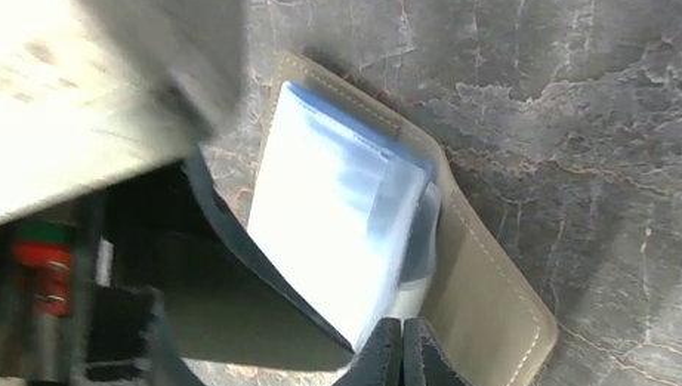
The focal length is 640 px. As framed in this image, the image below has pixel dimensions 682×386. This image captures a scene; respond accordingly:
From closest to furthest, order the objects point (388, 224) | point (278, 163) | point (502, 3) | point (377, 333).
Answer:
1. point (377, 333)
2. point (502, 3)
3. point (388, 224)
4. point (278, 163)

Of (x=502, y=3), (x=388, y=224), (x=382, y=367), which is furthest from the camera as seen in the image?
(x=388, y=224)

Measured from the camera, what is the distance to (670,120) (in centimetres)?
16.0

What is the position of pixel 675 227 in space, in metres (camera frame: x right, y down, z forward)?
(0.090, 0.009, 0.164)

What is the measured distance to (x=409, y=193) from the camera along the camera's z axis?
222mm

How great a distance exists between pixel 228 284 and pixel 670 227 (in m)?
0.121

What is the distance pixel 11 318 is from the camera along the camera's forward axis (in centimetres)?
10.2

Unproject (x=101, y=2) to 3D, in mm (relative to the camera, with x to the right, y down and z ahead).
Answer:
(-23, -18, 67)

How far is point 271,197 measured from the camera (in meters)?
0.274

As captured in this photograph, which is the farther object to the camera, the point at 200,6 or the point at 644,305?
the point at 644,305

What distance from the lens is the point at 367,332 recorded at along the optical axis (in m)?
0.241

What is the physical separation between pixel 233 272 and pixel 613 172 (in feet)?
0.356

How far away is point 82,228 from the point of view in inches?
4.41

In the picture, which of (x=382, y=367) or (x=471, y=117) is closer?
(x=382, y=367)

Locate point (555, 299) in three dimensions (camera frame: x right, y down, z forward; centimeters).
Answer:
(6.9, 3.4, 19.6)

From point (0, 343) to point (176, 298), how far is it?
0.259 ft

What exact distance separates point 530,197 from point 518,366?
60 millimetres

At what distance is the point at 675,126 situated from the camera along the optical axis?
159 mm

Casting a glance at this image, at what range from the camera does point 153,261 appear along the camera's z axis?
6.55 inches

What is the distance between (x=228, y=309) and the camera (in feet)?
0.603

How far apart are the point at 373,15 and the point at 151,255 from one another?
0.372 ft

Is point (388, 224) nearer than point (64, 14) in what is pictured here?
No

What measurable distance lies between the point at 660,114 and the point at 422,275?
99 millimetres
